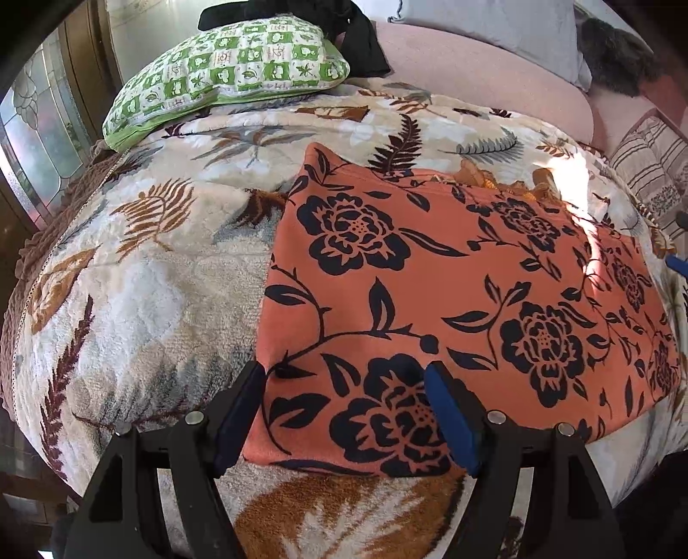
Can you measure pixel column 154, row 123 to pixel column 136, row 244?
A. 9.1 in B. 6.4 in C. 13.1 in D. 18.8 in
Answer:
C
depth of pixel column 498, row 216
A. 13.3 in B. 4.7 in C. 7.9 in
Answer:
C
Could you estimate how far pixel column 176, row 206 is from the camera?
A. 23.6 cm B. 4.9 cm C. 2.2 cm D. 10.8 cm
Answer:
A
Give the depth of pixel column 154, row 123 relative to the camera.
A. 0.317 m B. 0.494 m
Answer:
A
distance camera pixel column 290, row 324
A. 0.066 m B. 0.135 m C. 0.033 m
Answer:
B
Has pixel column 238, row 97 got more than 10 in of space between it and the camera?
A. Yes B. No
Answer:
A
